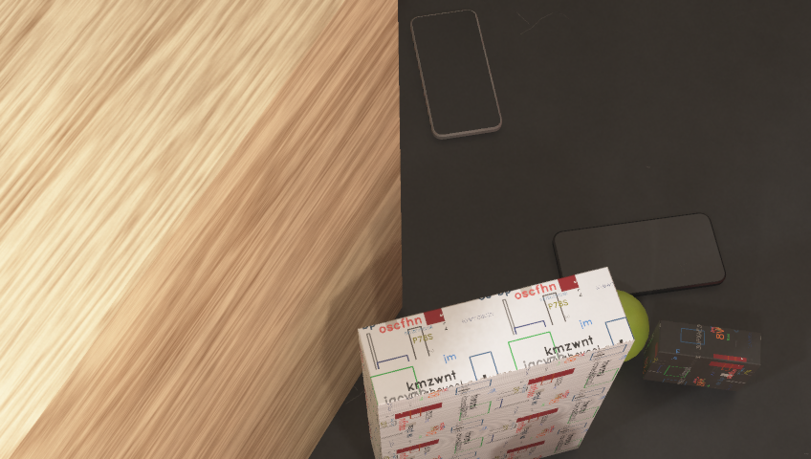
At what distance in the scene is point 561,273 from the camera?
1.10 metres

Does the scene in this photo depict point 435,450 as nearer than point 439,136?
Yes

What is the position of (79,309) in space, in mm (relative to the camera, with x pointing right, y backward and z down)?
(-147, -513, 36)

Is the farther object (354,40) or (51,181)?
(354,40)

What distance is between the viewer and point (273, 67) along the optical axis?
0.57 m

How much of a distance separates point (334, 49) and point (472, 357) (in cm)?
26.0

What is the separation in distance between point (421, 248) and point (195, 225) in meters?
0.59

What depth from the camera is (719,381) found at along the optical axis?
3.413 ft

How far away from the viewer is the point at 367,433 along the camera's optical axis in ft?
3.42

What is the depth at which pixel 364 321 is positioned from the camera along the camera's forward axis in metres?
0.98

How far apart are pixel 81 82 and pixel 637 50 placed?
0.79m

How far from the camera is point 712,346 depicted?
997 millimetres

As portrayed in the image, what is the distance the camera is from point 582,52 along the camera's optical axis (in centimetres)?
122.2

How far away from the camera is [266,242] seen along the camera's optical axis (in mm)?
652

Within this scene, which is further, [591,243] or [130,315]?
[591,243]

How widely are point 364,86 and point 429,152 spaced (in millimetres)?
492

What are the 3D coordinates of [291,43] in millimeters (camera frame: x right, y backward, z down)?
(-58, -574, -94)

